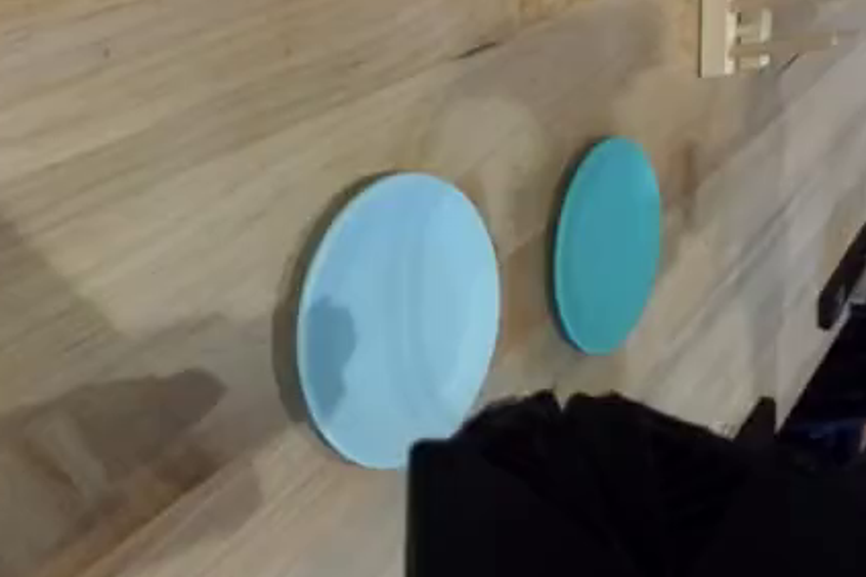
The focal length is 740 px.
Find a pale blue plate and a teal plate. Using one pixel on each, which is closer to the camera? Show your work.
Pale blue plate: pixel (398, 316), depth ≈ 29.1 cm
Teal plate: pixel (607, 246), depth ≈ 40.5 cm
Depths: 29.1 < 40.5
Closer to the camera: pale blue plate
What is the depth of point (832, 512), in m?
0.143
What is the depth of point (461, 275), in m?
0.314
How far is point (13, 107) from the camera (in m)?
0.182
